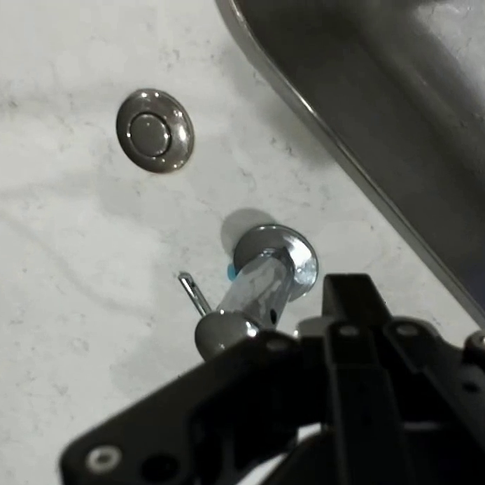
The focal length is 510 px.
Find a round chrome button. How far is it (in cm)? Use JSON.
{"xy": [155, 131], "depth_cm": 28.5}
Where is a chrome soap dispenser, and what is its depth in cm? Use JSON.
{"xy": [259, 290], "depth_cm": 25.0}
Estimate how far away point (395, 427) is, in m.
0.087
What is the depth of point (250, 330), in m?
0.227
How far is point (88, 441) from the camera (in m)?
0.090
